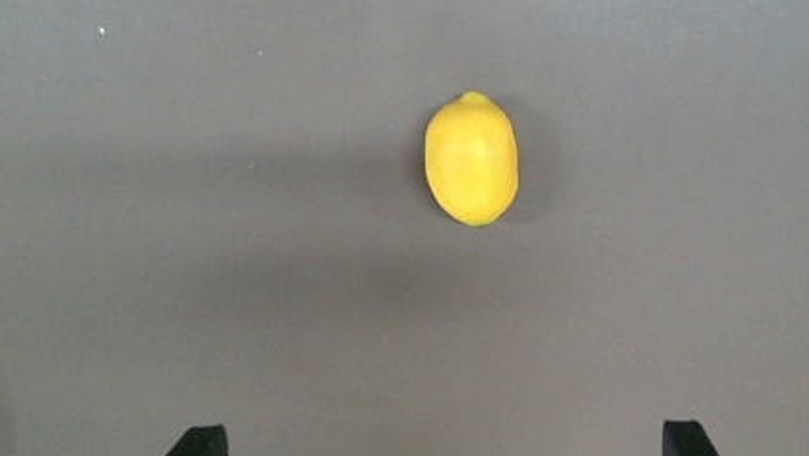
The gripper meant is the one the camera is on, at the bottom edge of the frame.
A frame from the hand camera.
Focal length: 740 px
<question>how far up or down should you move the gripper, in its own frame, to line up on the lemon at <471, 137>, in inches? Tell me briefly.</question>
<answer>Target offset 1.7 inches up.</answer>
<question>Checking: how far is the lemon at <471, 137> from my camera right now, in inches? Tell me briefly.</question>
<answer>18.7 inches from the camera.</answer>
